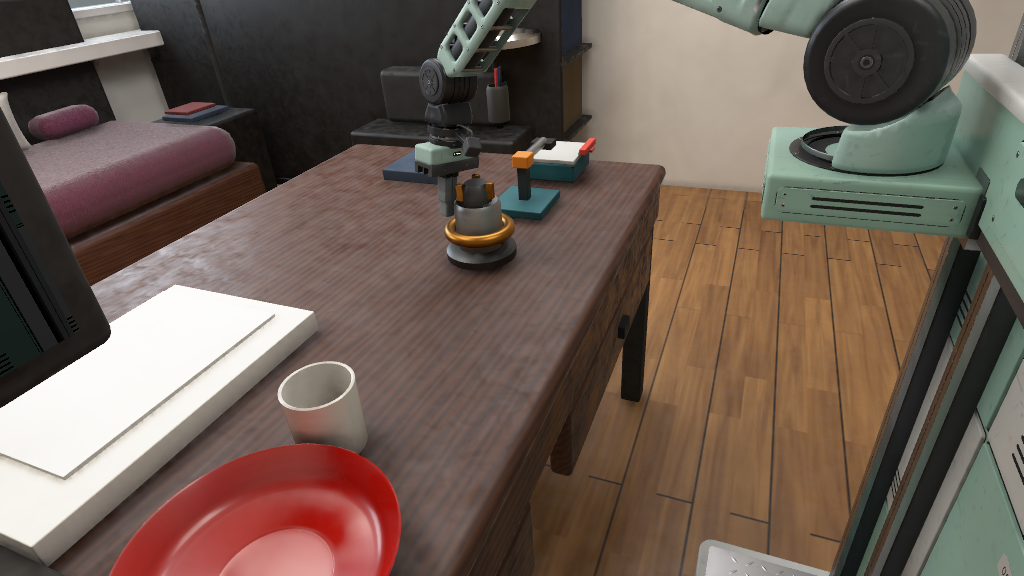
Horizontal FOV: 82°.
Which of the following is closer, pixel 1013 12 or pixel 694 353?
pixel 694 353

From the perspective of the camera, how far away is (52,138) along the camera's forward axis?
2.915 m

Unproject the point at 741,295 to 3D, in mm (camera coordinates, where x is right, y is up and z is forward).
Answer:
(890, -29, 2300)

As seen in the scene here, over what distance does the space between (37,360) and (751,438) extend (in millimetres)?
1619

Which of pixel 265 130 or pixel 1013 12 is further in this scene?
pixel 265 130

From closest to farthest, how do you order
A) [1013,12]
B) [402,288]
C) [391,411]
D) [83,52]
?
[391,411] → [402,288] → [1013,12] → [83,52]

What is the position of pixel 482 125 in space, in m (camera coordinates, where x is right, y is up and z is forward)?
(-0.143, 0.786, 2.869)

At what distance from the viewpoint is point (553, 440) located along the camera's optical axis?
2.853 feet

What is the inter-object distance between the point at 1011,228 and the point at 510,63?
2539 millimetres

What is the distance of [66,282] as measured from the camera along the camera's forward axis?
57.0cm

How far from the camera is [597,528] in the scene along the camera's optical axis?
57.20 inches

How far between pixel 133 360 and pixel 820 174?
2.943ft

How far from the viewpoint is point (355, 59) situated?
10.017 ft

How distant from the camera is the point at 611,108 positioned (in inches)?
126.23

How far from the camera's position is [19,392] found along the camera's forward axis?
548 mm

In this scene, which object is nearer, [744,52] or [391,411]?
[391,411]

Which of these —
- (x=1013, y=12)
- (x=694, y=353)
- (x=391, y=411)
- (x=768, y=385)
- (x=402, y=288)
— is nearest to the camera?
(x=391, y=411)

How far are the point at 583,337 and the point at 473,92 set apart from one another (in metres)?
0.445

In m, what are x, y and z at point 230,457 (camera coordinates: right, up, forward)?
(-0.341, -0.205, 0.719)

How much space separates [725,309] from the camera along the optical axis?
2.225 metres

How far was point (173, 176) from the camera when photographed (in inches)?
107.68

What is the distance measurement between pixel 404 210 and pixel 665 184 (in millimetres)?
2287

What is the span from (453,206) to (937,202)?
735 mm
